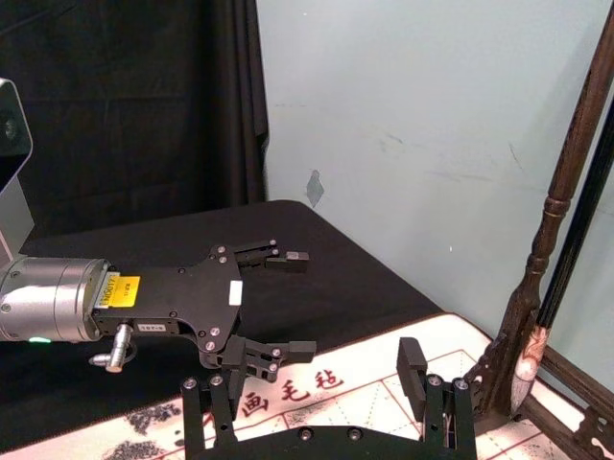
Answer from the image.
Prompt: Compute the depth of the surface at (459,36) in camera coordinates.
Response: 0.378 meters

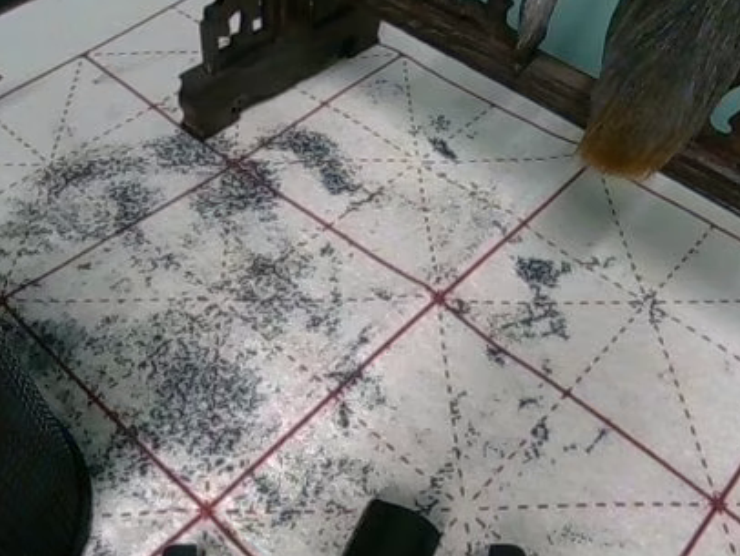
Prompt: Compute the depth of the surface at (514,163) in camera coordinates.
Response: 0.282 meters

